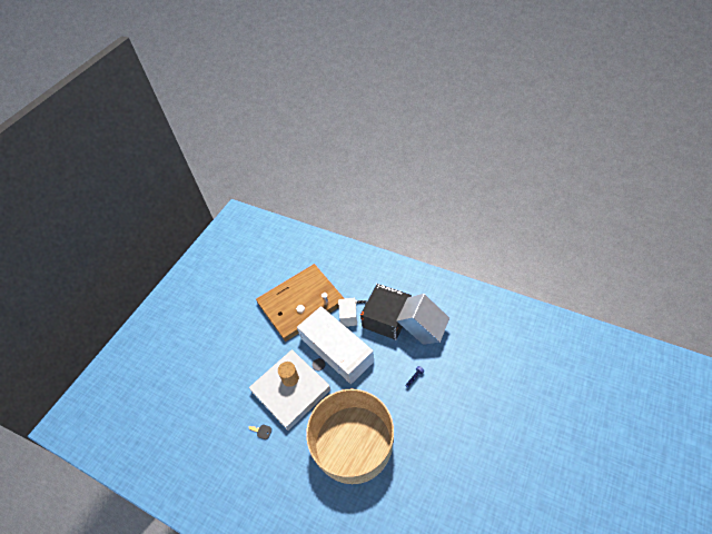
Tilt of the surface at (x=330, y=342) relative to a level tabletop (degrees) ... 0
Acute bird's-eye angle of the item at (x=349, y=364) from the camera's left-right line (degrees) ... 45
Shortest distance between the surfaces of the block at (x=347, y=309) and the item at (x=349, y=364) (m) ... 0.010
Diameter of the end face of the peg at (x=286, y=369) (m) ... 0.032
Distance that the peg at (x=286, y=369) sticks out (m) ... 0.037
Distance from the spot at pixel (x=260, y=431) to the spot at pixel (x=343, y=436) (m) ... 0.144
